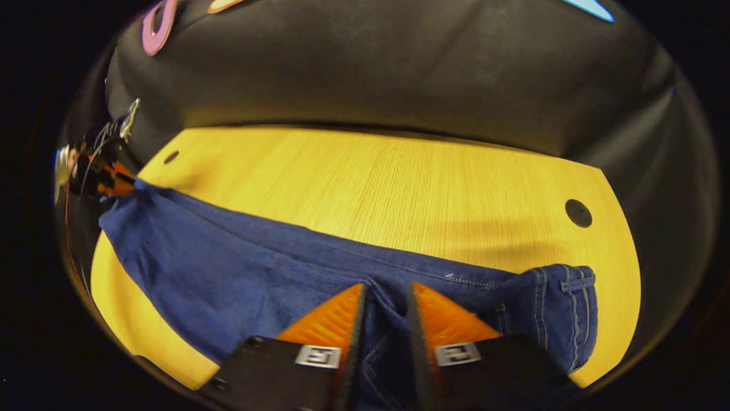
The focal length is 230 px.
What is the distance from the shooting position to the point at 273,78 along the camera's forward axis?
270 mm

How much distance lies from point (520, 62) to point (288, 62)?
30.6 centimetres

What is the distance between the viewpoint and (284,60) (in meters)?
0.23

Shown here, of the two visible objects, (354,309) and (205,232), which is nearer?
(354,309)

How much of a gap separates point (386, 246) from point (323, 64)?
0.27 meters

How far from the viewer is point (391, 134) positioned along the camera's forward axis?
0.35m

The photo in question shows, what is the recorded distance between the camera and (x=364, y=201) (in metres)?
0.26

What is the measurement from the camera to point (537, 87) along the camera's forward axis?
18.0 cm

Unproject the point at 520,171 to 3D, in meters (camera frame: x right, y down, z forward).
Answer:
(0.234, -0.056, 0.274)

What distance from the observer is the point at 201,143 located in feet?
1.29

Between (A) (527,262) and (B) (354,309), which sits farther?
(A) (527,262)

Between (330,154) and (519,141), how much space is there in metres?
0.31

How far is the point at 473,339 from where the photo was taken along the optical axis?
0.232 feet

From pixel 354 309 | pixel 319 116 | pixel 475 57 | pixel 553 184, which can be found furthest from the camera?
pixel 319 116

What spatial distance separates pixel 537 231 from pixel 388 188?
0.20m

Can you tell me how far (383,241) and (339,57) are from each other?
26.0 centimetres

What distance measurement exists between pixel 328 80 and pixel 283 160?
0.15 metres

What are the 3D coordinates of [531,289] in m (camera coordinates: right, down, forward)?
(0.137, 0.084, 0.135)

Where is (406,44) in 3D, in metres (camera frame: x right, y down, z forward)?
(0.042, -0.208, 0.186)

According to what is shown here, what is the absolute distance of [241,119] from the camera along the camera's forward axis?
1.251ft

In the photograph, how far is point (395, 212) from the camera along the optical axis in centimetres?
24.4

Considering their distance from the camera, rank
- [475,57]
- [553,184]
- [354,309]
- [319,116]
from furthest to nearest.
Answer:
1. [319,116]
2. [553,184]
3. [475,57]
4. [354,309]
